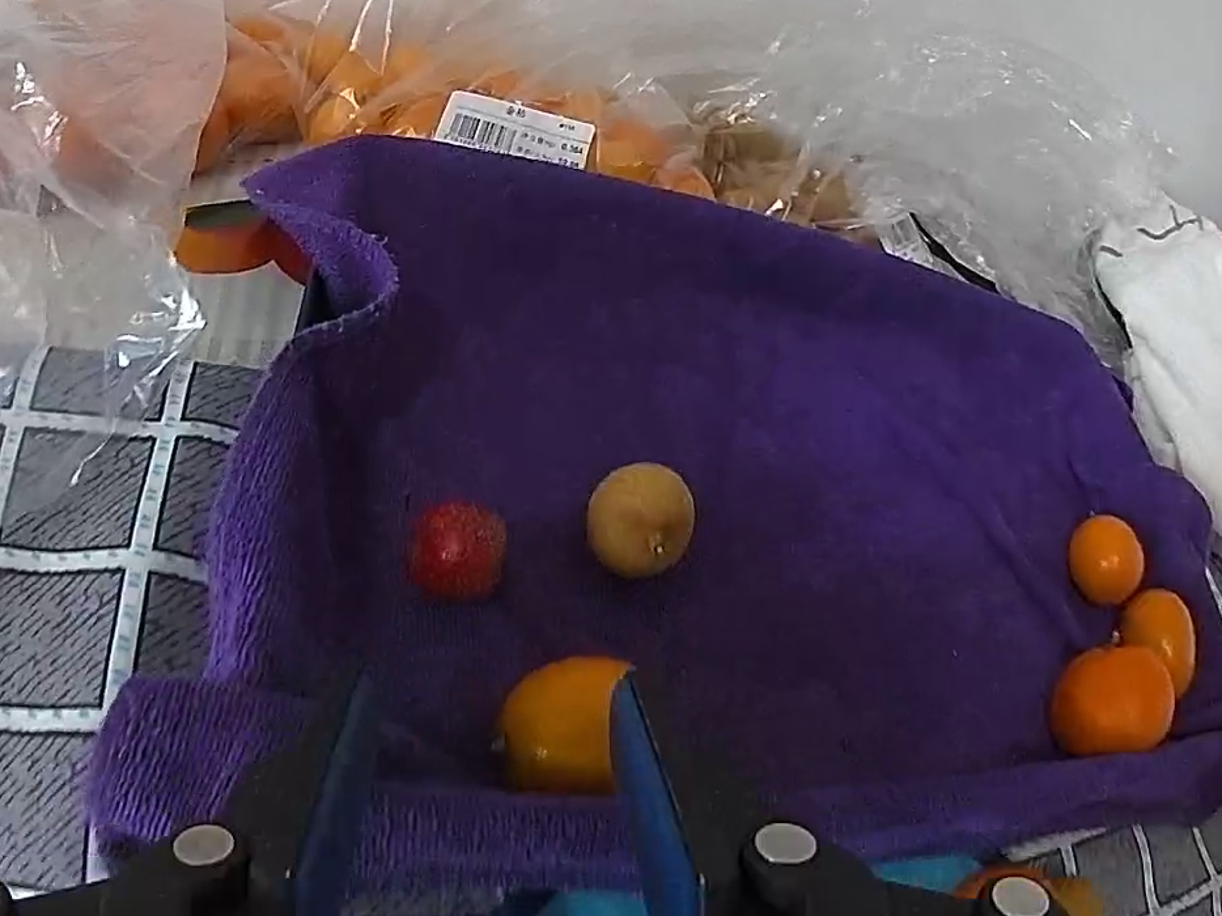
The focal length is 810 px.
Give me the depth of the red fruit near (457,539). roughly 17.3 centimetres
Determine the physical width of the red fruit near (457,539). roughly 2.0 centimetres
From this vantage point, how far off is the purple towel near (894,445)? roughly 25.6 centimetres
